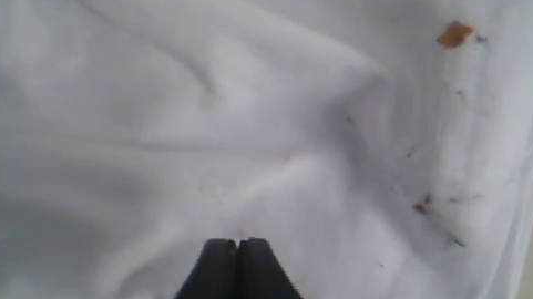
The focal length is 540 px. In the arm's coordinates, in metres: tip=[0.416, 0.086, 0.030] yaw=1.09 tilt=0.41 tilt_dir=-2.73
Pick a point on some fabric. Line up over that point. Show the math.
Fabric: pixel (137, 72)
Where the gripper would land: (291, 208)
Offset right in the picture: about -0.056 m
Offset up in the picture: about 0.043 m
Picture right, in the arm's axes = (cos(yaw), sin(yaw)) = (cos(1.09), sin(1.09)) = (0.462, 0.887)
Picture up, in the arm's axes = (-sin(yaw), cos(yaw)) = (-0.887, 0.462)
Move = offset right * picture right + offset up * picture up = -0.056 * (0.462, 0.887) + 0.043 * (-0.887, 0.462) = (-0.064, -0.030) m
Goal = tip + move = (0.416, 0.086) + (-0.064, -0.030) = (0.352, 0.056) m
Distance to move = sqrt((-0.064)^2 + (-0.030)^2) = 0.071 m
Lined up already (within 0.02 m)? 0.071 >= 0.02, so no
